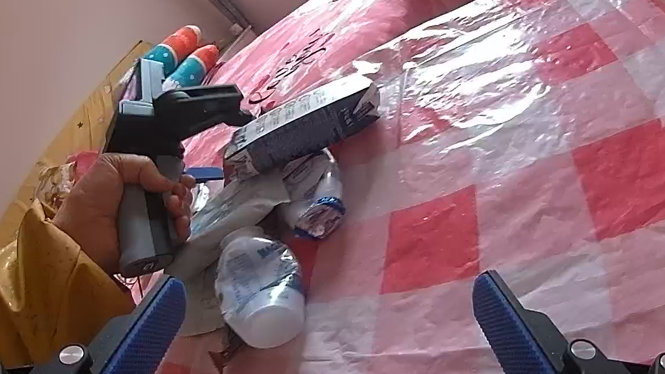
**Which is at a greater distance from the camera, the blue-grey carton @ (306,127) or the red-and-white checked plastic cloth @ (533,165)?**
blue-grey carton

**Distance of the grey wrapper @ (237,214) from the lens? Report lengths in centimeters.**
25.9

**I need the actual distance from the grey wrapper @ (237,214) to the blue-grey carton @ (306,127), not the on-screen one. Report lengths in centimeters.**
8.6

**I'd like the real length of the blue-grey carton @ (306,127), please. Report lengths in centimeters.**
13.9

